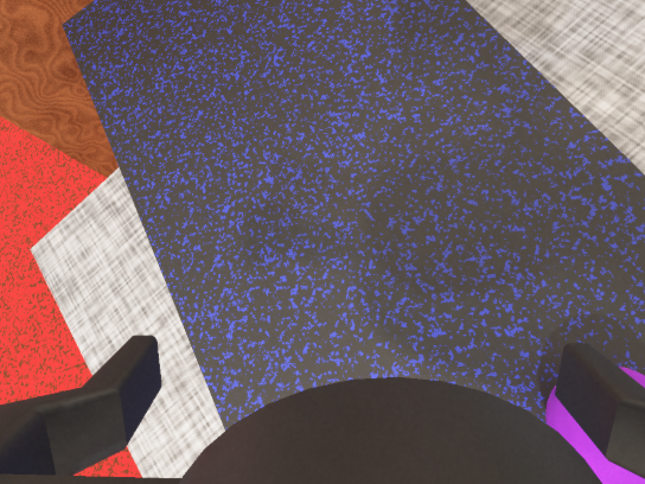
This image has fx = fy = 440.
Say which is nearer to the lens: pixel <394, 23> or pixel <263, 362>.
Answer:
Pixel <263, 362>.
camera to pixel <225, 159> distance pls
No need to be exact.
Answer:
Approximately 27 cm.
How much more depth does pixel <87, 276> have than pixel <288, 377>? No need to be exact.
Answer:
Approximately 6 cm.
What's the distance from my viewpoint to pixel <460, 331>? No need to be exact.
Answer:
Approximately 21 cm.
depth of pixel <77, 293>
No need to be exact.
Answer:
Approximately 28 cm.
